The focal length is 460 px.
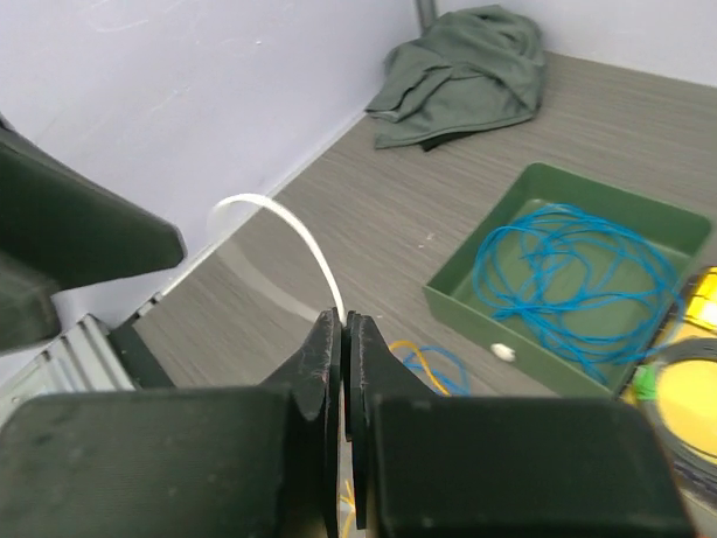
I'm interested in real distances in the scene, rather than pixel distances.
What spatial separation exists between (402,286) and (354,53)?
425mm

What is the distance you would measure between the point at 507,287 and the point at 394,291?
0.404ft

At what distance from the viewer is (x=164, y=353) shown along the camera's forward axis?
568 mm

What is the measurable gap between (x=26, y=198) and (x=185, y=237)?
1.801 feet

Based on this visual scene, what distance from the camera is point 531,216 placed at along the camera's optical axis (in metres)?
0.515

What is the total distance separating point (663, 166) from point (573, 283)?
0.612ft

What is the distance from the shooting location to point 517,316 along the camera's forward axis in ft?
1.503

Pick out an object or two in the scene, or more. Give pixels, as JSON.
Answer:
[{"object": "thin white cable", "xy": [289, 222]}]

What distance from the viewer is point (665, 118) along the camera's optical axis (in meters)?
0.548

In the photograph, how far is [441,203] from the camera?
573 millimetres

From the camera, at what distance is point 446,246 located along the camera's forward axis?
21.01 inches

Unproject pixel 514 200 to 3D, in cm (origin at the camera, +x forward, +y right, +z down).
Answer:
(50.2, 17.1, -7.6)

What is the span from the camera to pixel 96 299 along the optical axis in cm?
63.9

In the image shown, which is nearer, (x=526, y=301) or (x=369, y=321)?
(x=369, y=321)

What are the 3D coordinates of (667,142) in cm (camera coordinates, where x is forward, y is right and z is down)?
(52.6, 35.8, -14.6)

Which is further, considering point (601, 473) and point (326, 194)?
point (326, 194)

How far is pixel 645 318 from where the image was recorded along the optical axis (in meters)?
0.421

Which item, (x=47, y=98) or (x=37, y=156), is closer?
(x=37, y=156)
